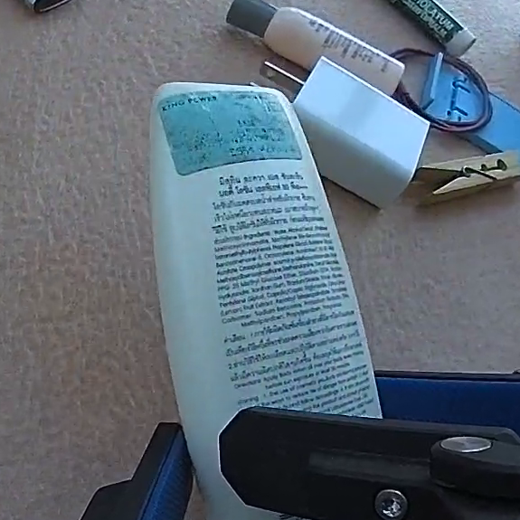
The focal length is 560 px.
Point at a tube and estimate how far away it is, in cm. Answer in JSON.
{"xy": [255, 290], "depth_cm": 10.9}
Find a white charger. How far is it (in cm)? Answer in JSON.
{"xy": [366, 143], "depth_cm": 17.5}
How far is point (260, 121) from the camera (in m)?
0.120
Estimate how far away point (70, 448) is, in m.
0.135
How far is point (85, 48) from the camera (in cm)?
18.2
